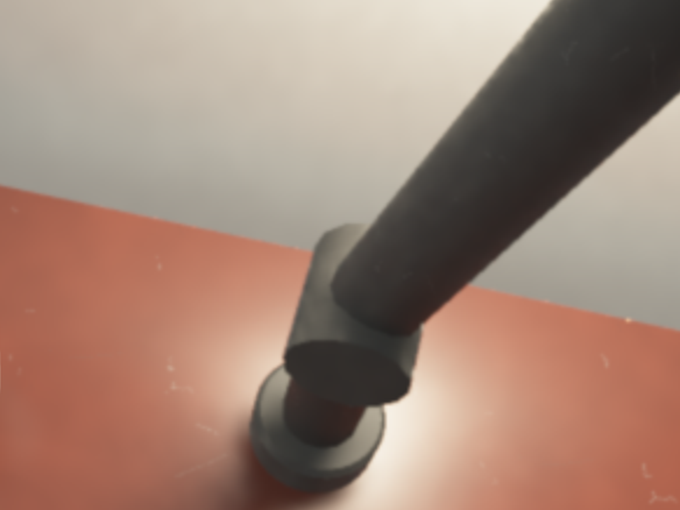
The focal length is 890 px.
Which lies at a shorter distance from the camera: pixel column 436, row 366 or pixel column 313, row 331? Pixel column 313, row 331.
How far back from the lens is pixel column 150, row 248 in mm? 618 millimeters.
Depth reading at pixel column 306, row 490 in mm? 534 millimeters.
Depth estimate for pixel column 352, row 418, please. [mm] 490 millimeters.
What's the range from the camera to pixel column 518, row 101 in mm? 294 millimeters.
